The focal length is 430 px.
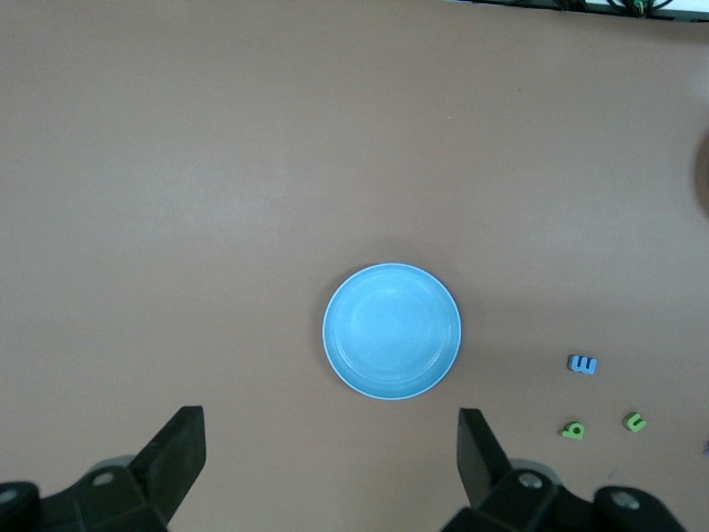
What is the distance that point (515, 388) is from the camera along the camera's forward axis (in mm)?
653

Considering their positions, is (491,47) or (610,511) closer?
(610,511)

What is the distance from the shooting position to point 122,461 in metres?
0.65

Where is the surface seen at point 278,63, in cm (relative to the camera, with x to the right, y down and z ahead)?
(-11.5, -30.1, 62.1)

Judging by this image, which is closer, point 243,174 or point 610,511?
point 610,511

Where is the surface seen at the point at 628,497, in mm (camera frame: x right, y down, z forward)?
(61, 51, 95)

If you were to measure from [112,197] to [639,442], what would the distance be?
2.900 feet

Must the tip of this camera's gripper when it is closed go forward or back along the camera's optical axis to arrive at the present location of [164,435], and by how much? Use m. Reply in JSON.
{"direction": "back", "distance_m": 0.036}

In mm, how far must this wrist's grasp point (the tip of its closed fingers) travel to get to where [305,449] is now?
537

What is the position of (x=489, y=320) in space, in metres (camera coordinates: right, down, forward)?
(0.197, 0.075, 0.646)

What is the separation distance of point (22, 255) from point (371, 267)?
517 mm

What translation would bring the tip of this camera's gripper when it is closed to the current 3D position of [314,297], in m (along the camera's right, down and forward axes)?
(-0.055, -0.022, 0.477)

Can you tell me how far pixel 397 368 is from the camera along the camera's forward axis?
643mm

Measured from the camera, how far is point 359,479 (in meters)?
0.66

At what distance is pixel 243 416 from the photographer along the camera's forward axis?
2.130ft

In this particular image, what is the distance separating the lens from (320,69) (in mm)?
623

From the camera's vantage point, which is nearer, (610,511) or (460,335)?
(610,511)

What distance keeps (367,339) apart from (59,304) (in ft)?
1.52

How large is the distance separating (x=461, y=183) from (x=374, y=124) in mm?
154

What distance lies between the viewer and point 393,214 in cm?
63.6

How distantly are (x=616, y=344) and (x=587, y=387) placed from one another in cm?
7.9

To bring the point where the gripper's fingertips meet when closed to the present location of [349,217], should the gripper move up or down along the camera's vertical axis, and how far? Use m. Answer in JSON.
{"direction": "up", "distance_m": 0.140}

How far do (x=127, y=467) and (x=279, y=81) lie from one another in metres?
0.61

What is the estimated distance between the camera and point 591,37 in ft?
2.05

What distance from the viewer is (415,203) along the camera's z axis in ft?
2.09
